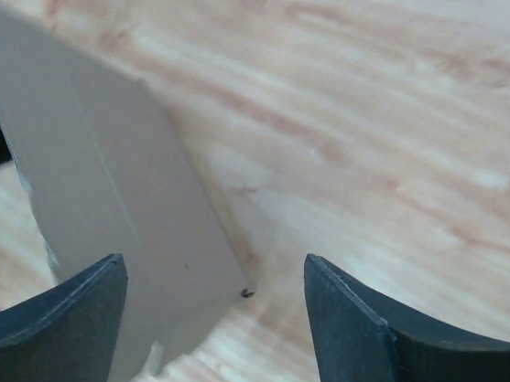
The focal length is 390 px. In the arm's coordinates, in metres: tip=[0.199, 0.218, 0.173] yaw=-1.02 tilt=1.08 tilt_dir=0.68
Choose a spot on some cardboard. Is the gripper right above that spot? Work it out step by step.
Cardboard: at (109, 178)
Spot straight below the gripper: (260, 277)
Error right in the picture ≈ -0.061 m
Error up in the picture ≈ 0.049 m
Picture right, in the arm's axes = (cos(yaw), sin(yaw)) = (cos(-1.02), sin(-1.02)) = (0.523, -0.852)
Picture up, in the arm's axes = (-sin(yaw), cos(yaw)) = (0.852, 0.523)
Move = error right * picture right + error up * picture up = -0.061 * (0.523, -0.852) + 0.049 * (0.852, 0.523) = (0.010, 0.078) m
Goal = tip + move = (0.199, 0.218) + (0.010, 0.078) = (0.209, 0.296) m
Length of the move = sqrt(0.010^2 + 0.078^2) = 0.079 m
Lined up (within 0.02 m)? 0.079 >= 0.02, so no
